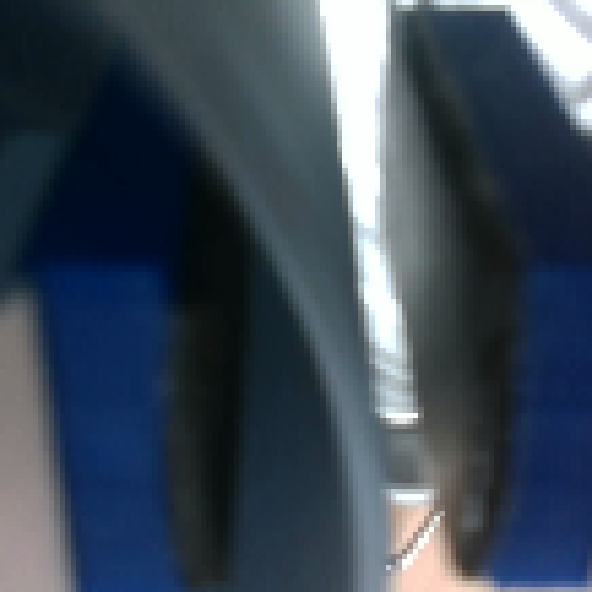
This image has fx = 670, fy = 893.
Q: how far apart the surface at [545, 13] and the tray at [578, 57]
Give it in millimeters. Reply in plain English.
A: Going straight from the surface at [545, 13] to the tray at [578, 57] covers 22 mm.
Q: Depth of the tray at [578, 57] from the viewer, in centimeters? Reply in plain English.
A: Measured from the camera, the tray at [578, 57] is 24.8 cm away.
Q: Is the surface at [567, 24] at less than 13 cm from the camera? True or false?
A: false
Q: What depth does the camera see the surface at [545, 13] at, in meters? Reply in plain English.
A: The surface at [545, 13] is at a depth of 0.236 m.
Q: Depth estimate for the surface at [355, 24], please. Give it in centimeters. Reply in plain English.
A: Relative to the camera, the surface at [355, 24] sits at a depth of 23.0 cm.
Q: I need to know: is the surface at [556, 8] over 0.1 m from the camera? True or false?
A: true
